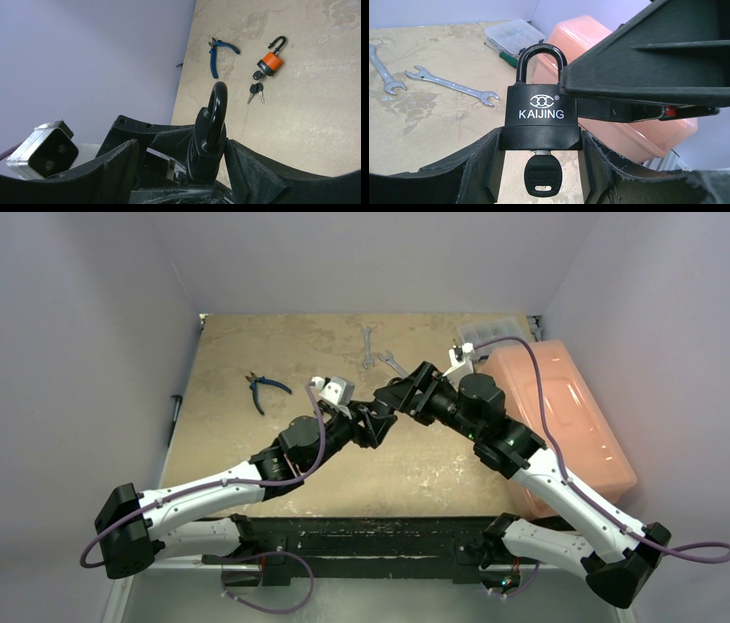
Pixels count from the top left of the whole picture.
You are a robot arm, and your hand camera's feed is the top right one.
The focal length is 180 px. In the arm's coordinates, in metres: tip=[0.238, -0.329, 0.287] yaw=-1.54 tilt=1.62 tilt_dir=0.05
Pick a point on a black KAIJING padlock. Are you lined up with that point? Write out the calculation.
Black KAIJING padlock: pixel (541, 112)
Spot straight below the gripper: (542, 133)
Offset right in the image ≈ -0.010 m
Offset up in the image ≈ -0.002 m
Image right, in the arm's axes = (cos(yaw), sin(yaw)) = (cos(-1.54), sin(-1.54)) = (0.031, -1.000)
Image up, in the arm's axes = (-sin(yaw), cos(yaw)) = (1.000, 0.031)
Move = offset right * image right + offset up * image up = -0.010 * (0.031, -1.000) + (-0.002) * (1.000, 0.031) = (-0.002, 0.010) m
Target = tip + move = (0.238, -0.329) + (-0.002, 0.010) = (0.236, -0.319) m
Distance to move = sqrt((-0.002)^2 + 0.010^2) = 0.010 m
Lined up (within 0.02 m)? 0.010 < 0.02, so yes
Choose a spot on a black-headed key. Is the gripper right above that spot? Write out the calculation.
Black-headed key: pixel (542, 175)
Spot straight below the gripper: (542, 133)
Offset right in the image ≈ -0.001 m
Offset up in the image ≈ -0.036 m
Image right, in the arm's axes = (cos(yaw), sin(yaw)) = (cos(-1.54), sin(-1.54)) = (0.031, -1.000)
Image up, in the arm's axes = (-sin(yaw), cos(yaw)) = (1.000, 0.031)
Move = offset right * image right + offset up * image up = -0.001 * (0.031, -1.000) + (-0.036) * (1.000, 0.031) = (-0.036, 0.000) m
Target = tip + move = (0.238, -0.329) + (-0.036, 0.000) = (0.202, -0.329) m
Distance to move = sqrt((-0.036)^2 + 0.000^2) = 0.036 m
Lined up (within 0.02 m)? 0.036 >= 0.02, so no
